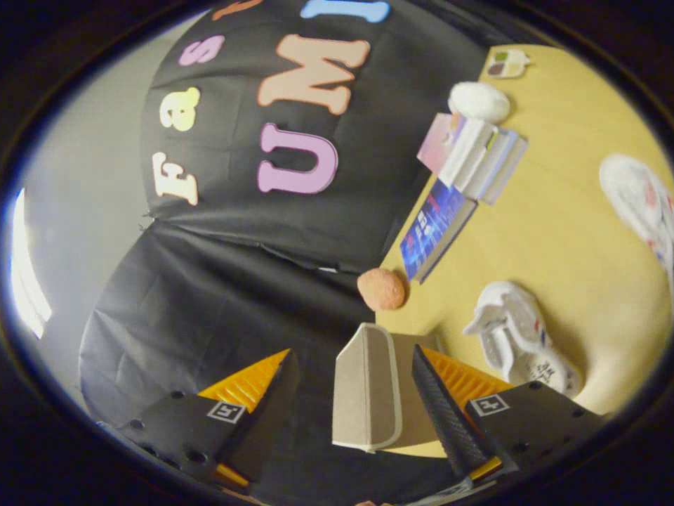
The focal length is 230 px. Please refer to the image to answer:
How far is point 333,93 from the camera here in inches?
23.39

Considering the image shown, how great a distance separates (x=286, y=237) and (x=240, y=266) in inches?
10.66

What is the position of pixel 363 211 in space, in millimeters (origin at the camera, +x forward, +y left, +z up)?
(947, -108, 201)

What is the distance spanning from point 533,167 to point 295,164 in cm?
77.8

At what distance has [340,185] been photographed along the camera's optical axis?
872 mm

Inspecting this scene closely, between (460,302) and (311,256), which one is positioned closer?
(460,302)

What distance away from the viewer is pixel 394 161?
2.532 ft

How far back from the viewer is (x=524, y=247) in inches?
10.88

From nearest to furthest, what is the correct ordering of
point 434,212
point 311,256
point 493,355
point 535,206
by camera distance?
point 493,355 → point 535,206 → point 434,212 → point 311,256

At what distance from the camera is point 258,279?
1020 mm

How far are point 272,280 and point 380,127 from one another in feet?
2.79

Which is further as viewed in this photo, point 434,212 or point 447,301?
point 434,212

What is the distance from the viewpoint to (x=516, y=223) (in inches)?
11.88

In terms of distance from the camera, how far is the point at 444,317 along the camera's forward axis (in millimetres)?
439

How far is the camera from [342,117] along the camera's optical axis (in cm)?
66.1

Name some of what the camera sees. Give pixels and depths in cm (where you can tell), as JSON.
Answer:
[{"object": "storage box", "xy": [366, 386]}, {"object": "orange ball", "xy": [382, 289], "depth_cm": 64.4}, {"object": "yellow table", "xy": [568, 232]}]

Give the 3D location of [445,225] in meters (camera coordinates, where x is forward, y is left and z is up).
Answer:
(0.467, -0.238, 0.071)

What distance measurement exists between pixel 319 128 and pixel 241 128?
31.0 centimetres
